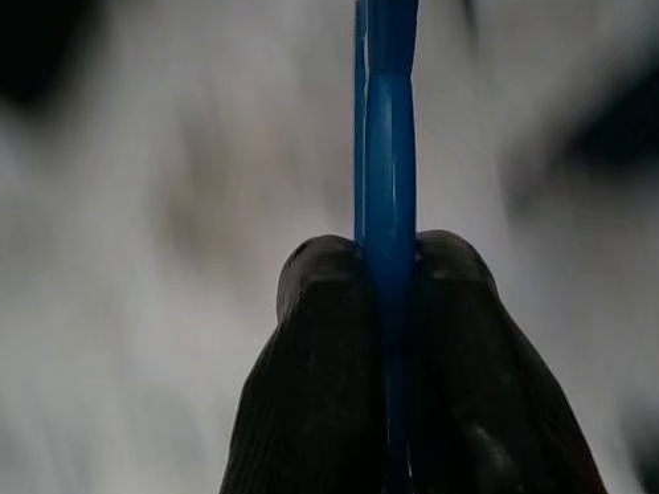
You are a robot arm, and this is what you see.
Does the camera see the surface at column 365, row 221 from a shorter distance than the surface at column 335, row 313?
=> no
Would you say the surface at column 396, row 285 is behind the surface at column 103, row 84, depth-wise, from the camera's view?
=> no
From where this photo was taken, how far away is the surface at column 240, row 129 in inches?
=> 32 inches
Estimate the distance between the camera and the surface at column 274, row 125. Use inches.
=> 31 inches
